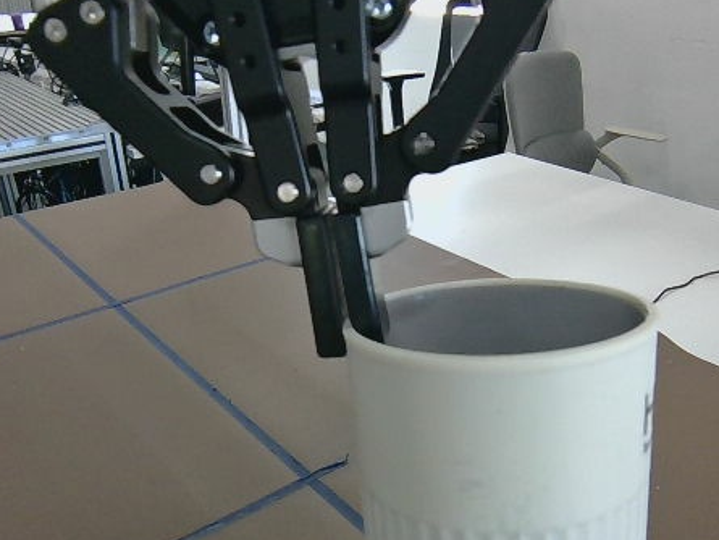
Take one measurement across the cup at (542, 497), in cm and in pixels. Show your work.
Physical span ≈ 6.7 cm
Edges: (364, 497), (647, 497)
Span in the image = 647 - 364 = 283 px
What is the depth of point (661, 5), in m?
2.528
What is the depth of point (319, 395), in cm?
70.0
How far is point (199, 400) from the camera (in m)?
0.696
